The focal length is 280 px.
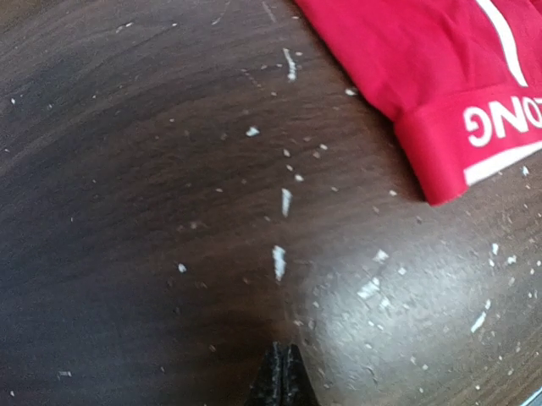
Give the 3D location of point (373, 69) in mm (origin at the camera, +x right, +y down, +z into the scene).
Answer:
(40, -59, 104)

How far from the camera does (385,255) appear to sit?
107 millimetres

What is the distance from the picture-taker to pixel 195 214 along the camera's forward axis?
10.2 cm

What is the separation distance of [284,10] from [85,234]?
0.131 metres

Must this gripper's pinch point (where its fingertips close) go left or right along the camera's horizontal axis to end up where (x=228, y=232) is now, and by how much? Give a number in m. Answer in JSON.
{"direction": "left", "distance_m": 0.019}

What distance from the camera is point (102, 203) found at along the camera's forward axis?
0.099 metres

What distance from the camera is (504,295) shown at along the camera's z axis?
11.1 cm

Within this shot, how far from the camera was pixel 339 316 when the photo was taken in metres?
0.104

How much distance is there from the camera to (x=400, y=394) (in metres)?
0.105

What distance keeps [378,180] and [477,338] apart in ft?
0.319

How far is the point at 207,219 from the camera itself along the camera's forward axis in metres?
0.102

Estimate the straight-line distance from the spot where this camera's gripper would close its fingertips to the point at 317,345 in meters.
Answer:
0.017

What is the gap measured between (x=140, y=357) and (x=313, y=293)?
76 millimetres

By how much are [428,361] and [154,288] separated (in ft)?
0.405

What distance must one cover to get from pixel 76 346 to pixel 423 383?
0.525 ft

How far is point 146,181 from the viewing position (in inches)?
3.96

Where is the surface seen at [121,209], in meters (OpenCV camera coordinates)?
(-0.061, -0.001, 0.099)

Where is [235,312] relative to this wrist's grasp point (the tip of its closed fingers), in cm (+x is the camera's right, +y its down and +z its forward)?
(-1.7, -1.4, 0.8)

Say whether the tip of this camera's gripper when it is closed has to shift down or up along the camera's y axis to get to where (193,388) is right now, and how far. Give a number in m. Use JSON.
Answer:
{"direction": "down", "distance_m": 0.021}

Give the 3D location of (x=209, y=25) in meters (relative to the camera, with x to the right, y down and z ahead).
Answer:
(-0.031, -0.082, 0.105)

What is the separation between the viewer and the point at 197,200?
0.102 m

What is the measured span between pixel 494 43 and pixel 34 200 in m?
0.249
